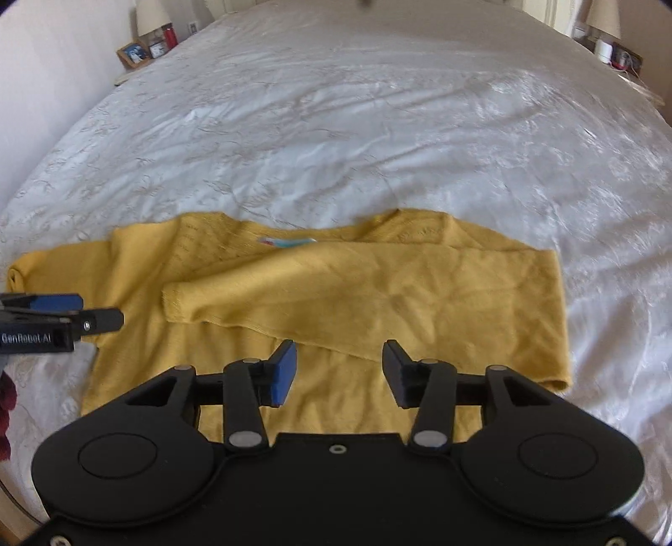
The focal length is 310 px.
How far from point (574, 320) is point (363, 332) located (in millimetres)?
198

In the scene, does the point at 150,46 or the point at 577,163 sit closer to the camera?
the point at 577,163

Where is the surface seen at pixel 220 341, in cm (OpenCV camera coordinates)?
(-10.0, 5.5, 24.4)

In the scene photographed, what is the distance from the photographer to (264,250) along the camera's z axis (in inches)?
11.57

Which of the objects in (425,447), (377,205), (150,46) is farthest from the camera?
(150,46)

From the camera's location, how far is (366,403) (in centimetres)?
20.8

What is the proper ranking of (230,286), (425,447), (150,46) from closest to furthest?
(425,447), (230,286), (150,46)

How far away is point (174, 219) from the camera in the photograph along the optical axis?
0.334 metres

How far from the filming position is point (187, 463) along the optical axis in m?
0.045

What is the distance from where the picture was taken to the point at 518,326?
0.226 m

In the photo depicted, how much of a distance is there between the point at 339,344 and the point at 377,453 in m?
0.180

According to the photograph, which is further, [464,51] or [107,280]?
[464,51]

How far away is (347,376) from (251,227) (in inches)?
7.11

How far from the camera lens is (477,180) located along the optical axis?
12.65 inches

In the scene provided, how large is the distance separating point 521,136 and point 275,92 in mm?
435

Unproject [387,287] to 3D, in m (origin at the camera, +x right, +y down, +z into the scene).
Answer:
(0.039, 0.010, 0.257)

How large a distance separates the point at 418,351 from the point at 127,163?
0.541m

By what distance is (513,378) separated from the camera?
0.079m

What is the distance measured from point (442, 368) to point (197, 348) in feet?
0.715

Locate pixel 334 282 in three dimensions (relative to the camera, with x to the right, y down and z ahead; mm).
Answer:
(-4, 5, 266)

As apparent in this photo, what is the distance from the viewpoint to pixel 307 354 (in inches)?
9.14

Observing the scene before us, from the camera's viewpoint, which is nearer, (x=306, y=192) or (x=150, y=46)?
(x=306, y=192)

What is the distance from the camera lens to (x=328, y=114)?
42.7cm
